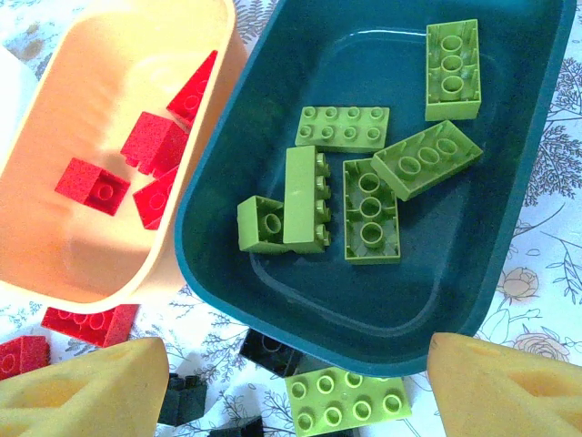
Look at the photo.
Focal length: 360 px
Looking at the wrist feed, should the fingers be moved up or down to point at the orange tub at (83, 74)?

up

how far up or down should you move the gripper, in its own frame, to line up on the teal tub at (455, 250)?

down: 35 mm

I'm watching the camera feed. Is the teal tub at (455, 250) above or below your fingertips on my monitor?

above

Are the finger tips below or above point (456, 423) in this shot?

above

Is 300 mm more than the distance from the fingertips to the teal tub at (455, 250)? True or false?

true

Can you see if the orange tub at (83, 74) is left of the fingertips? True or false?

true

